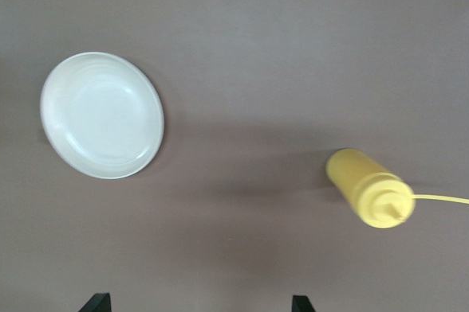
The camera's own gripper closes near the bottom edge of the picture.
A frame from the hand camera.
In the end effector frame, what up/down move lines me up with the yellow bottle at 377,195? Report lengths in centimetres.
3.3 cm up
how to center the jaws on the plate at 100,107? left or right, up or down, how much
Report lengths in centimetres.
18.8 cm left and 15.5 cm up
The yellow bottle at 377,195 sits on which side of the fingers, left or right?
Right
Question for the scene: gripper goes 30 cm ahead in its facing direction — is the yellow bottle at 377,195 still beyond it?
No
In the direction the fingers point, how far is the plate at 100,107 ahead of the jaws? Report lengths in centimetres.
36.0 cm
